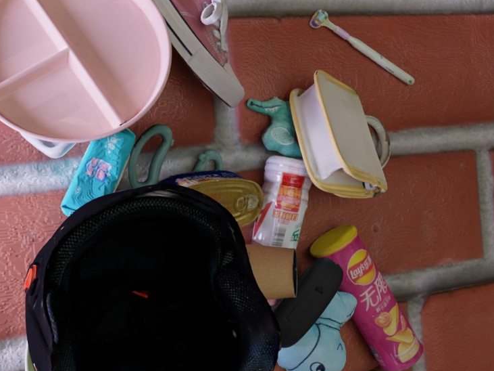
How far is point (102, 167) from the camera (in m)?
0.71
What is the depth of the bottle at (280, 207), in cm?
83.6
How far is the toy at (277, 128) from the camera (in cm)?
84.7
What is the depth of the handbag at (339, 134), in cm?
85.0
